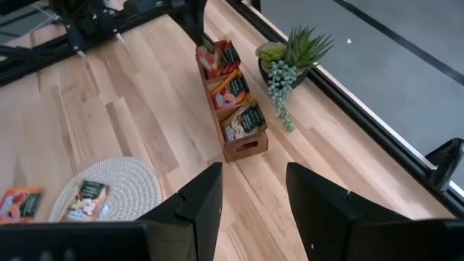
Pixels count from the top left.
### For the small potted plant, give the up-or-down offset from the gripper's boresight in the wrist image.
up by 0.025 m

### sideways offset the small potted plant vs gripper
right by 0.078 m

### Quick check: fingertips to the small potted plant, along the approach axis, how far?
0.336 m

